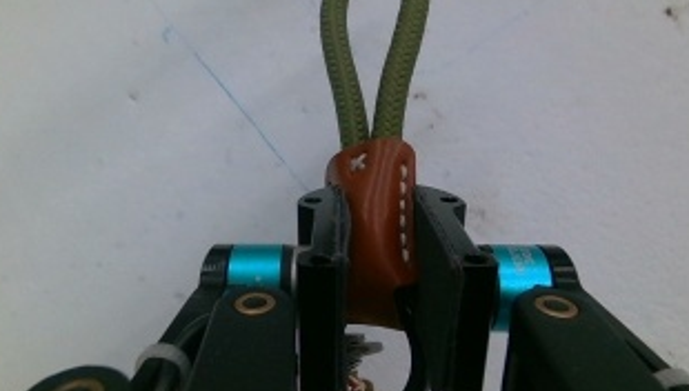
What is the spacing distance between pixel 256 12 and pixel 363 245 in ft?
0.51

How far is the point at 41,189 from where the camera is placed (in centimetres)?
19.2

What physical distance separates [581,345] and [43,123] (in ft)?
0.72

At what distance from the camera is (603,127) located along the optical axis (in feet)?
0.63

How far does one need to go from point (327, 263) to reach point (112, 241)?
0.14 m

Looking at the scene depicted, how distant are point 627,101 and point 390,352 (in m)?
0.14

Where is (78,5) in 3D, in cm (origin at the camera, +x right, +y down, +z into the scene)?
(-12.5, -9.0, 22.4)

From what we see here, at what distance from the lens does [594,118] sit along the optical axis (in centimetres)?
19.2

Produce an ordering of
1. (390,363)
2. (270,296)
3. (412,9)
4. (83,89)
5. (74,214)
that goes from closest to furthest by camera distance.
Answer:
(270,296) < (412,9) < (390,363) < (74,214) < (83,89)

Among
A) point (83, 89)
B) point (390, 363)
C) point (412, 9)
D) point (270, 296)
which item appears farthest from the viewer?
point (83, 89)

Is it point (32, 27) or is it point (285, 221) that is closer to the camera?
point (285, 221)

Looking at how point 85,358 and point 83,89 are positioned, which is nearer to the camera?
point 85,358

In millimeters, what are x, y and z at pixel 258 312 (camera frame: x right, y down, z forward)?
(-12, 17, 69)

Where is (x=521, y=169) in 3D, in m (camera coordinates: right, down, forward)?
(0.067, -0.010, 0.186)

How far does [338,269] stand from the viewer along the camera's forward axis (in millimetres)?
77

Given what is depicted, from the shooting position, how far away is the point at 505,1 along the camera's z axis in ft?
0.70

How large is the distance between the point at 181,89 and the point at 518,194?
144mm

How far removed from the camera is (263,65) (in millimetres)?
208

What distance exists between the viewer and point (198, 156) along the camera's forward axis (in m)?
0.19

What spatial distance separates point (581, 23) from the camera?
0.683 ft

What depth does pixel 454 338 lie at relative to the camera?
3.15 inches

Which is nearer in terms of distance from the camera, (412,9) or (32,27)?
(412,9)

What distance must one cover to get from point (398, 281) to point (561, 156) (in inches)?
4.71
